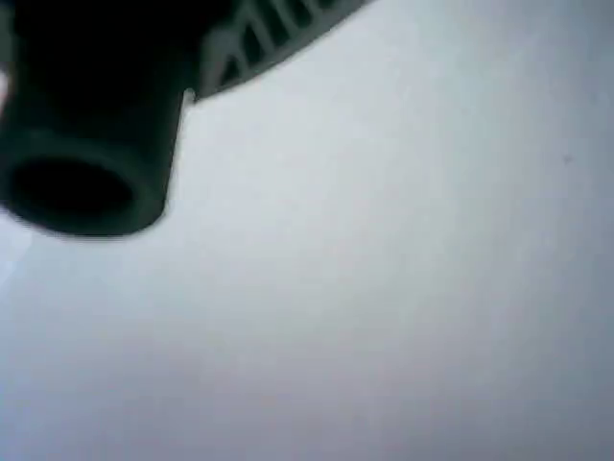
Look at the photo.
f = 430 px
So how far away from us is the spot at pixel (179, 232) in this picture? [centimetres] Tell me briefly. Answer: About 19.8 centimetres.
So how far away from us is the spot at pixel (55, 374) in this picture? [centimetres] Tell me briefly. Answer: About 20.2 centimetres.
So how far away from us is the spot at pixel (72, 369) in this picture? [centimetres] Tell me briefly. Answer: About 20.2 centimetres.
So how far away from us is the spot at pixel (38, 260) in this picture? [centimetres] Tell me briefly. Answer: About 19.3 centimetres.
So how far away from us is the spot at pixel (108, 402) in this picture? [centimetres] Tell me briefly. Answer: About 20.7 centimetres.
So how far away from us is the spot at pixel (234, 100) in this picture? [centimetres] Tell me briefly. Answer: About 19.1 centimetres.
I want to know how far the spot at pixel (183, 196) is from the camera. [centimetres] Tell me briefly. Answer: Approximately 19.6 centimetres.
